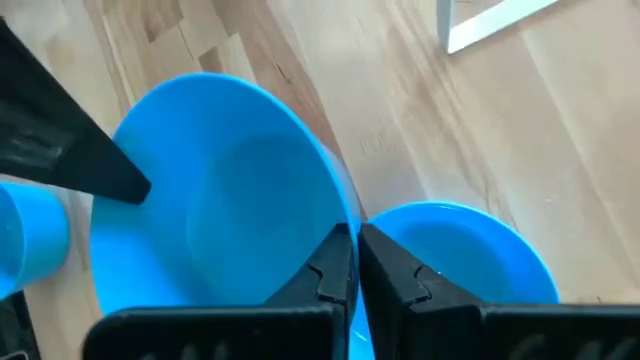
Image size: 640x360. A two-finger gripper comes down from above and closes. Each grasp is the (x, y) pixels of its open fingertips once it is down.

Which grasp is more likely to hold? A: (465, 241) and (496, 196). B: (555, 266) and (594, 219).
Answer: A

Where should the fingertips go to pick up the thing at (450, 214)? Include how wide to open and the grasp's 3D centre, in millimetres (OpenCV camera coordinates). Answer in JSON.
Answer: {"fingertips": [[458, 242], [490, 192]], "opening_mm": 36, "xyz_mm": [89, 21, 200]}

